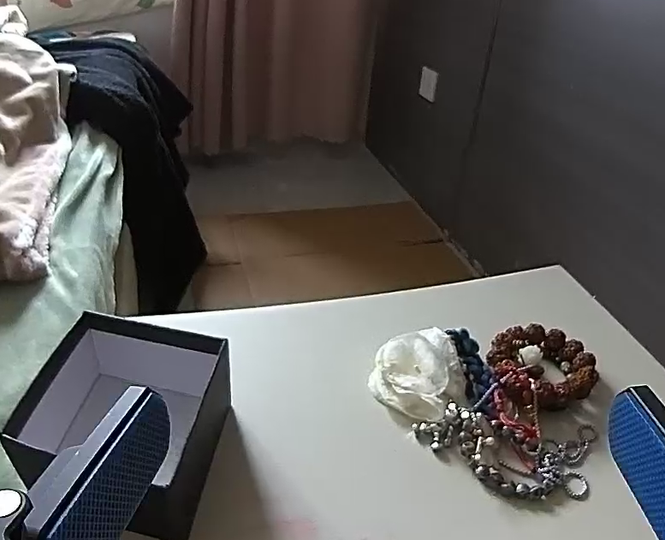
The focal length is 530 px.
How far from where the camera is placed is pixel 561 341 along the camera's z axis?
0.401 meters

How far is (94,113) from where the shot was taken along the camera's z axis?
0.753 m

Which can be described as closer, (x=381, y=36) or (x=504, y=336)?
(x=504, y=336)

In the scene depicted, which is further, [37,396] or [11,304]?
[11,304]

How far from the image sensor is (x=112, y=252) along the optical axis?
59.4 centimetres

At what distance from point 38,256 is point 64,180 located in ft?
0.644

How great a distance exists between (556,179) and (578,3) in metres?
0.355

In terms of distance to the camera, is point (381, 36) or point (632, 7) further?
point (381, 36)

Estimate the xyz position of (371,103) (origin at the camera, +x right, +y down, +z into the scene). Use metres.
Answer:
(0.134, -0.590, 1.801)

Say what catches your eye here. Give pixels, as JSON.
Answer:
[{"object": "brown bead bracelet", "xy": [545, 361]}]

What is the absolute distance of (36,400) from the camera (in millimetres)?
266

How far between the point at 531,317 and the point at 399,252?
0.907m

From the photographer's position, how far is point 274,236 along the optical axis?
137.3 cm

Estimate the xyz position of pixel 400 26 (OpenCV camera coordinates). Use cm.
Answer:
(20.5, -76.6, 152.6)

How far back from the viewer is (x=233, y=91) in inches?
61.88

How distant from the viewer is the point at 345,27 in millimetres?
1558

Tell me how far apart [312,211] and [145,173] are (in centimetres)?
66.2

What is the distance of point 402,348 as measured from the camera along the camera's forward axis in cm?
38.8
